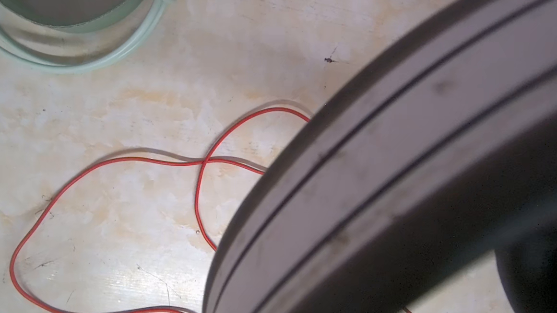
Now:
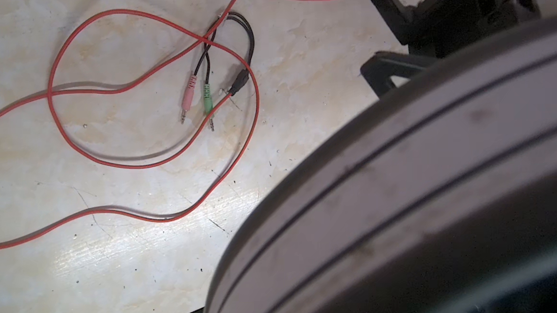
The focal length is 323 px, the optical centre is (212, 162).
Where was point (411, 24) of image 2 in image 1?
moved
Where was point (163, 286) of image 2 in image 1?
out of view
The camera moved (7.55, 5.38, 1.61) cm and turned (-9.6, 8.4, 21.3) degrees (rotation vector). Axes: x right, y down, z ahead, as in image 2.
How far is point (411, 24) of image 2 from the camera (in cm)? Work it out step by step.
In image 1: it moved, so can't triangulate
Depth by eye ≈ 23.1 cm
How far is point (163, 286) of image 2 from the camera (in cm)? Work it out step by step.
In image 1: out of view, so can't triangulate
Depth by eye ≈ 37.0 cm
